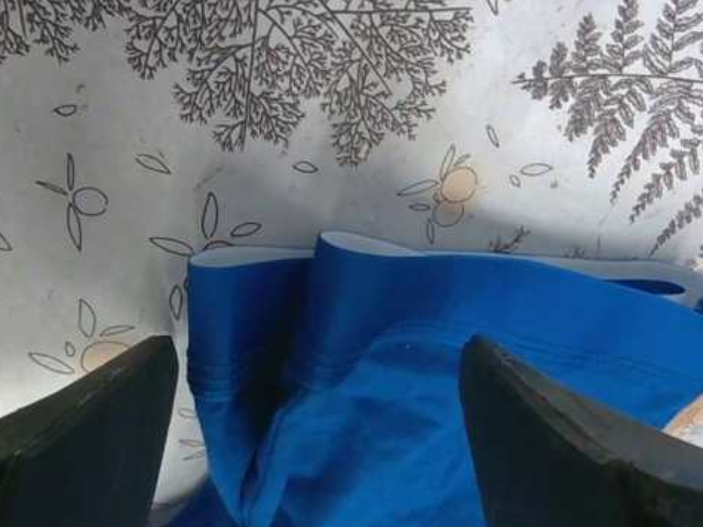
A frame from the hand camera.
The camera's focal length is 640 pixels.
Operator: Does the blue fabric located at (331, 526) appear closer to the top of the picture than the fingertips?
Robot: nope
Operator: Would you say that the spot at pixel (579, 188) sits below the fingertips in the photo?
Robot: nope
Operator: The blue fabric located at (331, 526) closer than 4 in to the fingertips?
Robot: yep
